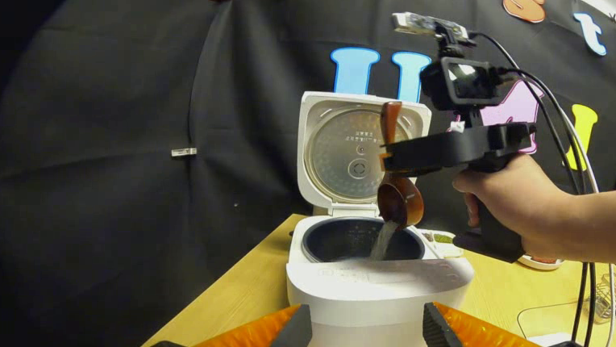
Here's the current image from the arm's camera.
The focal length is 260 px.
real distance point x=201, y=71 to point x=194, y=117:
195 mm.
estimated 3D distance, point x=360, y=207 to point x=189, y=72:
803 mm.
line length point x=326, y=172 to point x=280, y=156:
415 mm.
